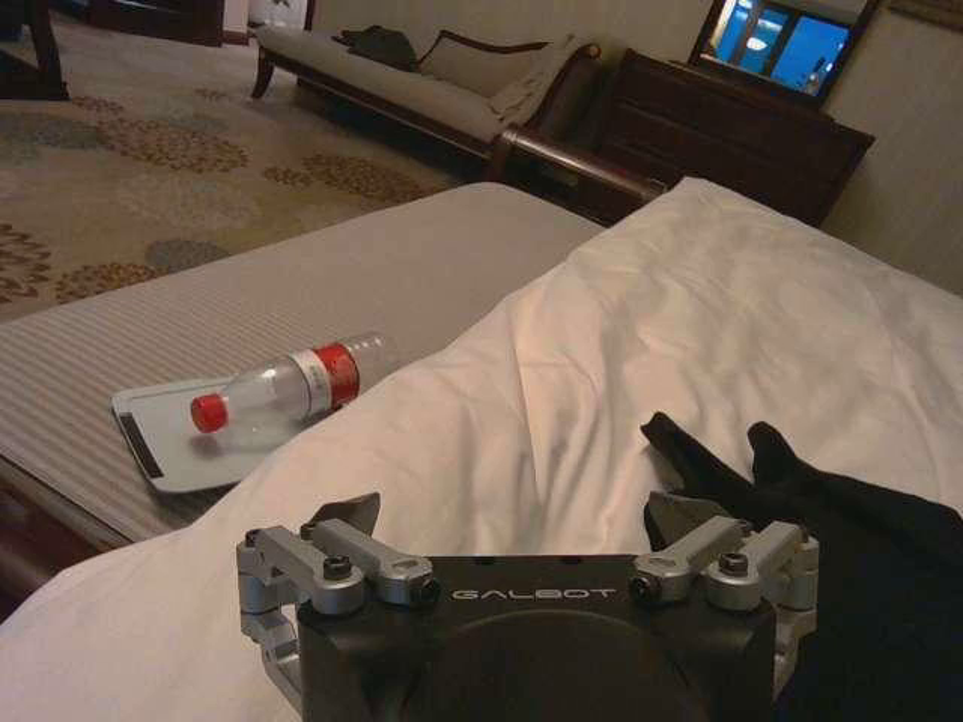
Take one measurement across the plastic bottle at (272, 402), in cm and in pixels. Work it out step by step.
Actual size ≈ 20.6 cm
Edges: (203, 432), (395, 350)
Apparent size = √((395 − 203)² + (432 − 350)²) = 209 px
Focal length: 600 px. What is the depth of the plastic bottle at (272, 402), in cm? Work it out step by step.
Depth = focal length × actual size ÷ apparent size = 600 × 20.6 ÷ 209 = 59.1 cm
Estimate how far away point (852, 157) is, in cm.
244.3
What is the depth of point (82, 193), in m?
1.765
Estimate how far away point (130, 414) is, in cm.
51.7
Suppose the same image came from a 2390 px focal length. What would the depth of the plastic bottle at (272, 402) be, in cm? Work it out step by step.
Depth = focal length × actual size ÷ apparent size = 2390 × 20.6 ÷ 209 = 235.6 cm
